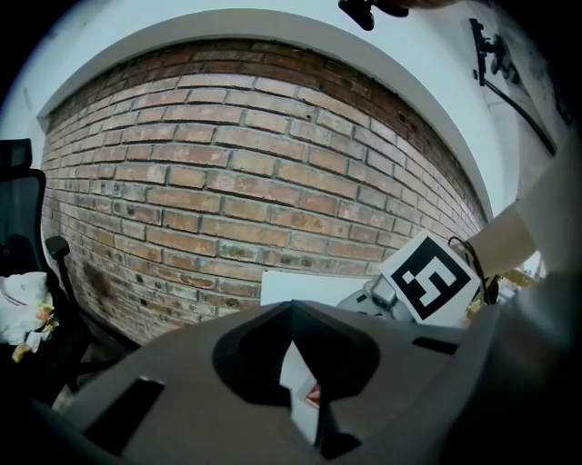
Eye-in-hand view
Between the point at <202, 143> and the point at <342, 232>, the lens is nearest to the point at <202, 143>.
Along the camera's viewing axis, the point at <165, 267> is 12.9 in out.
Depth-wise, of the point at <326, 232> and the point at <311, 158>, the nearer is the point at <311, 158>.
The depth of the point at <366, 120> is 12.7 in.
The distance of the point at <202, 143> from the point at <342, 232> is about 17.9 in.
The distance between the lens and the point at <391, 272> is 4.4 in.
